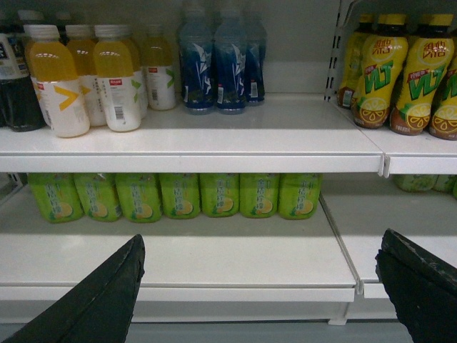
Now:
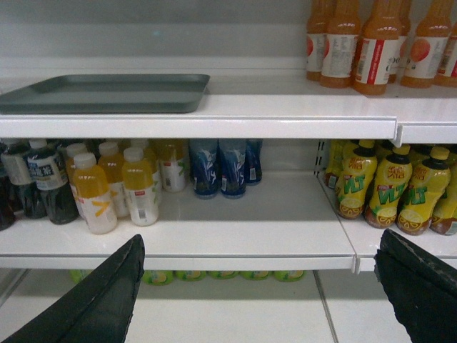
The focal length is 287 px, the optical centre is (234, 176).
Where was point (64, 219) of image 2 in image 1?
[25, 124]
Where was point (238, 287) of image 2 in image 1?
[237, 225]
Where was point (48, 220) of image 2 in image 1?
[7, 128]
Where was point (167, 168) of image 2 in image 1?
[153, 75]
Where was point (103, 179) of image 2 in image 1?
[69, 63]
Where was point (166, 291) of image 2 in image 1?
[152, 229]
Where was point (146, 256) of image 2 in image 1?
[122, 154]
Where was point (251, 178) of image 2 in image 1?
[252, 95]
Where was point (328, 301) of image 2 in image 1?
[344, 237]
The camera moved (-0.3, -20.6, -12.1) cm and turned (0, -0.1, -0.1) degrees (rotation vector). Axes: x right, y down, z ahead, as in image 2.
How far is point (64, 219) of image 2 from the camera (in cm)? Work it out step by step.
Same point in image 1: (25, 124)
Lens distortion: small
With the camera's turn undone = (25, 124) rotated by (0, 0.1, 0.1) degrees = (26, 124)
Shift in y = 124 - 219 = -95 px
Pixels from centre = 124 - 176 = -52 px
Depth = (focal length * move down - pixels from centre * move ahead) / shift = (287 * (-20.6) - (-52) * (-12.1)) / (-95) = (-5912.2 - 629.2) / (-95) = -6541.4 / (-95) = 68.9 cm
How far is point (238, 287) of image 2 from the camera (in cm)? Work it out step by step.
Same point in image 1: (237, 225)
Lens distortion: small
With the camera's turn undone = (237, 225) rotated by (0, 0.1, 0.1) degrees = (237, 225)
Shift in y = 225 - 287 = -62 px
Pixels from centre = 225 - 176 = 49 px
Depth = (focal length * move down - pixels from centre * move ahead) / shift = (287 * (-20.6) - 49 * (-12.1)) / (-62) = (-5912.2 - (-592.9)) / (-62) = -5319.3 / (-62) = 85.8 cm
